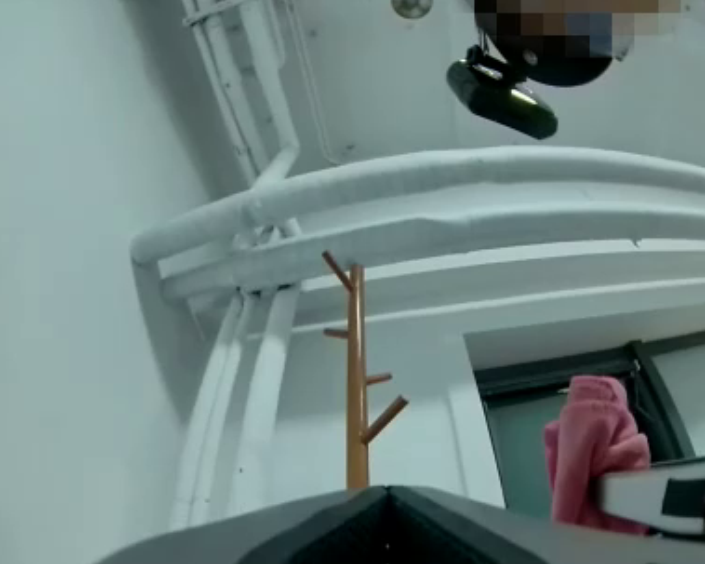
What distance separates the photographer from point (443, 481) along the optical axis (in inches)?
22.79

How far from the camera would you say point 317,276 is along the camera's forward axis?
91.4cm

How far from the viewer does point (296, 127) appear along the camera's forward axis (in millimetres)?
1462

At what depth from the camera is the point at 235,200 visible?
2.727 feet

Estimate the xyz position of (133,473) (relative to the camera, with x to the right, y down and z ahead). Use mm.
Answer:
(-684, 519, 606)

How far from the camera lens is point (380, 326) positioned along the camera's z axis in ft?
3.260

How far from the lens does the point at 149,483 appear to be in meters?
0.641

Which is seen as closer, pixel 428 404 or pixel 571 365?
pixel 428 404

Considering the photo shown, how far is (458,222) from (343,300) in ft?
1.623

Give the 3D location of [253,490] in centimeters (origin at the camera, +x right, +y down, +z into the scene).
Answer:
(-22.8, 43.3, 48.4)

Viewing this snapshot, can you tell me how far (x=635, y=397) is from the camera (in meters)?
0.753

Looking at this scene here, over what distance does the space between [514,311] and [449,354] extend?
285 millimetres

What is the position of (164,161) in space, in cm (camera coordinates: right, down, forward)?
(-78.9, -54.4, 111.2)

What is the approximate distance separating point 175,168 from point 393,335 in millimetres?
1188

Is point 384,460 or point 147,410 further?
point 147,410

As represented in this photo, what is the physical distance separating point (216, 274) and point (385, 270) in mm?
594

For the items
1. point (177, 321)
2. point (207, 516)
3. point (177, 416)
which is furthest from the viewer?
point (177, 321)

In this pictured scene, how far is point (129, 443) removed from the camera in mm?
646

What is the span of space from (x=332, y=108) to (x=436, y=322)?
1.193 meters

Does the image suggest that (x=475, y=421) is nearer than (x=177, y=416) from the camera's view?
Yes

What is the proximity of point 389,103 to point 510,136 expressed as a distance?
65.3cm

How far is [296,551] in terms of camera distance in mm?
48

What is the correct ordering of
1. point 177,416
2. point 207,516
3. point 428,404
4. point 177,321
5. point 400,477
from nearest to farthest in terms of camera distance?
point 207,516 < point 400,477 < point 428,404 < point 177,416 < point 177,321
